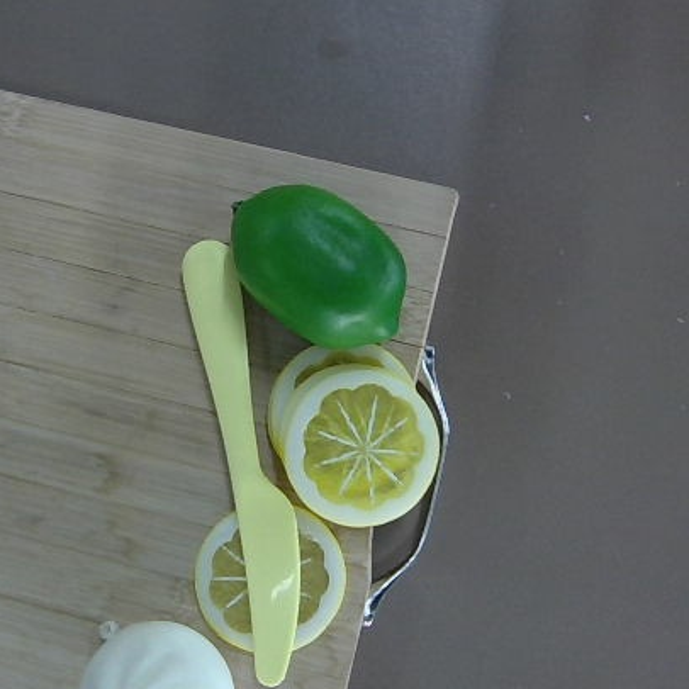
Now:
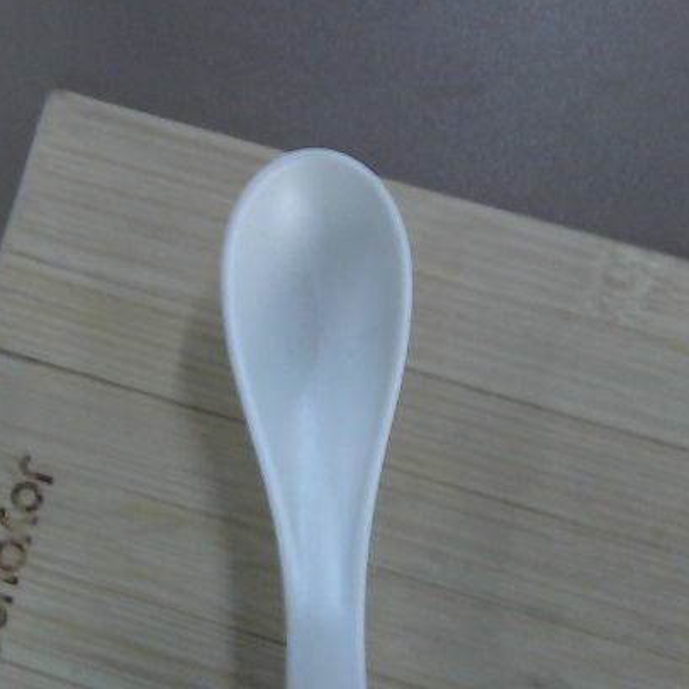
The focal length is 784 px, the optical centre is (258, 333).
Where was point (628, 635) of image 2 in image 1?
[10, 301]
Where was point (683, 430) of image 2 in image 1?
[38, 190]
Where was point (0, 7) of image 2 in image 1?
out of view
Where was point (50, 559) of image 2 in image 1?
out of view
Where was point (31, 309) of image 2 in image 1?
out of view
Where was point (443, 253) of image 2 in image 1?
out of view
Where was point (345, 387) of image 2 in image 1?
out of view
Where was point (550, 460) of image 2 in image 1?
out of view
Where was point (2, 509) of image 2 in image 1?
out of view
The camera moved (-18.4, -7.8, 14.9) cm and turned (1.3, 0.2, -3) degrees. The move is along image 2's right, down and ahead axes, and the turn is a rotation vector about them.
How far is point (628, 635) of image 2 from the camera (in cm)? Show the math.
Match in image 1: (10, 301)
Lens distortion: small
Without the rotation = (10, 301) rotated by (-1.3, -0.2, 3) degrees = (9, 306)
Shift in x = 9 - 628 = -619 px
Pixels from centre = 9 - 258 = -249 px
Depth = (focal length * move right - pixels from centre * move ahead) / shift = (784 * (-18.4) - (-249) * 14.9) / (-619) = (-14425.6 - (-3710.1)) / (-619) = -10715.5 / (-619) = 17.3 cm
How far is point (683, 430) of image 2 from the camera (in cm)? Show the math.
Match in image 1: (38, 190)
Lens distortion: small
Without the rotation = (38, 190) rotated by (-1.3, -0.2, 3) degrees = (43, 197)
Shift in x = 43 - 683 = -640 px
Pixels from centre = 43 - 258 = -215 px
Depth = (focal length * move right - pixels from centre * move ahead) / shift = (784 * (-18.4) - (-215) * 14.9) / (-640) = (-14425.6 - (-3203.5)) / (-640) = -11222.1 / (-640) = 17.5 cm
